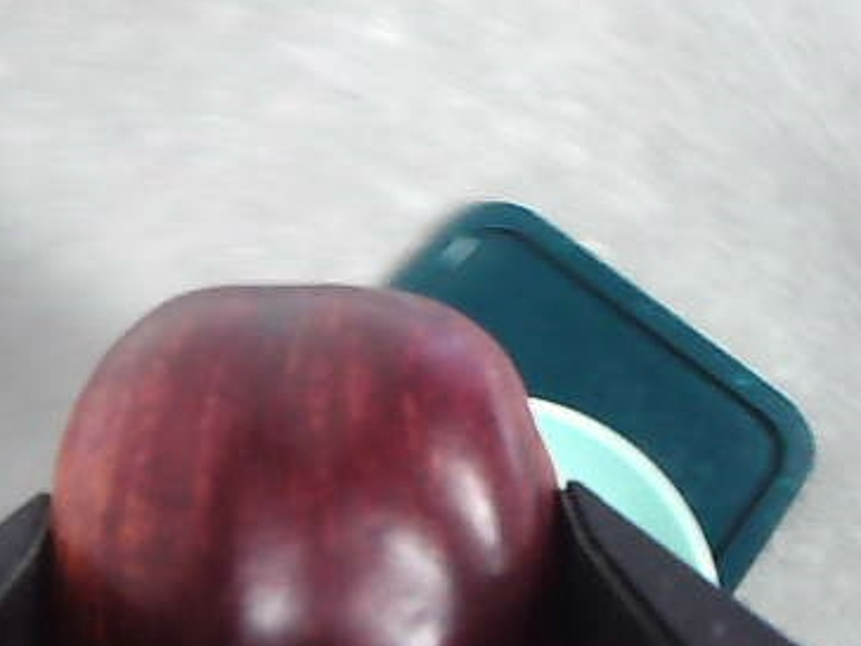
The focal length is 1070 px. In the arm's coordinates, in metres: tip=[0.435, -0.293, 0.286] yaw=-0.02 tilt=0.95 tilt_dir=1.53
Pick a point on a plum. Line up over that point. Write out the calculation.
Plum: pixel (308, 557)
Spot straight below the gripper: (322, 519)
Offset right in the picture ≈ -0.002 m
Offset up in the picture ≈ -0.013 m
Picture right, in the arm's axes = (cos(yaw), sin(yaw)) = (cos(-0.02), sin(-0.02)) = (1.000, -0.020)
Picture up, in the arm's axes = (-sin(yaw), cos(yaw)) = (0.020, 1.000)
Move = offset right × picture right + offset up × picture up = -0.002 × (1.000, -0.020) + (-0.013) × (0.020, 1.000) = (-0.002, -0.013) m
Target = tip + move = (0.435, -0.293) + (-0.002, -0.013) = (0.433, -0.306) m
Distance to move = √((-0.002)² + (-0.013)²) = 0.013 m
Already lined up (within 0.02 m)? 0.013 < 0.02, so yes
